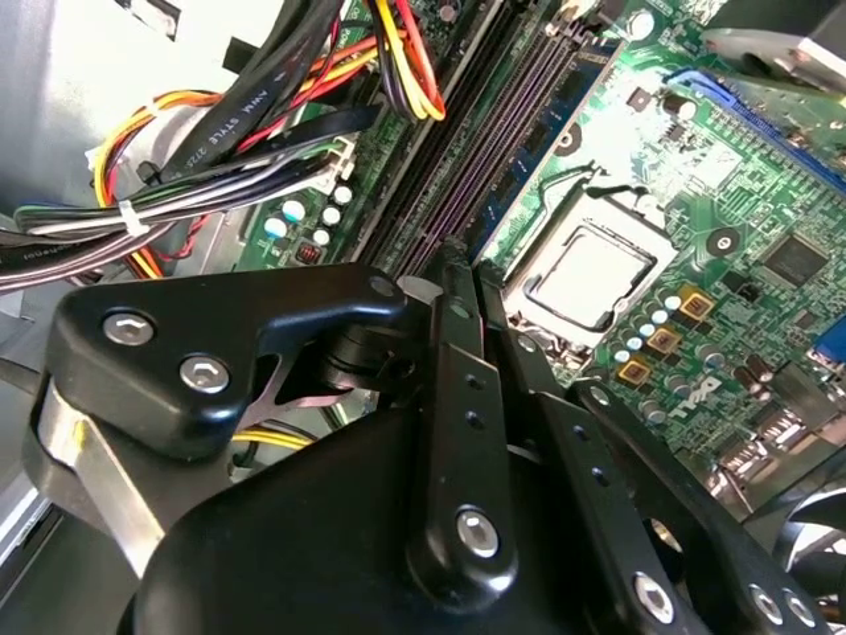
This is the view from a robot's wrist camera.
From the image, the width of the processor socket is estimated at 55 millimeters.
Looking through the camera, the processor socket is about 192 millimeters away.
